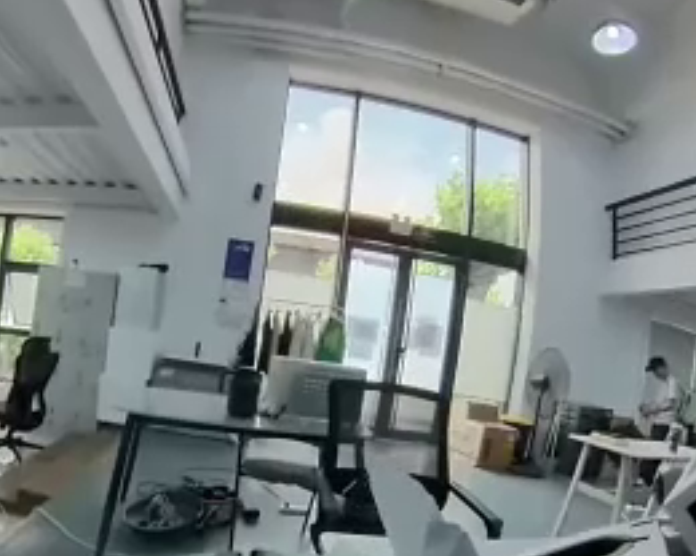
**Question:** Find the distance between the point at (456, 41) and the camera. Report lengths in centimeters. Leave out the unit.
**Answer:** 573.4

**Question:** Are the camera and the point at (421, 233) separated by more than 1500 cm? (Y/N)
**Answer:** N.

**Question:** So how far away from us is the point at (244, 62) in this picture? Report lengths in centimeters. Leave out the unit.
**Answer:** 534.5

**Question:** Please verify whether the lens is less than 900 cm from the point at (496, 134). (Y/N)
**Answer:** Y.

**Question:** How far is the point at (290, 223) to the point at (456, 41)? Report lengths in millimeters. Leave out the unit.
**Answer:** 3580

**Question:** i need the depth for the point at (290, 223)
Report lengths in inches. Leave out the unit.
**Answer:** 212.7

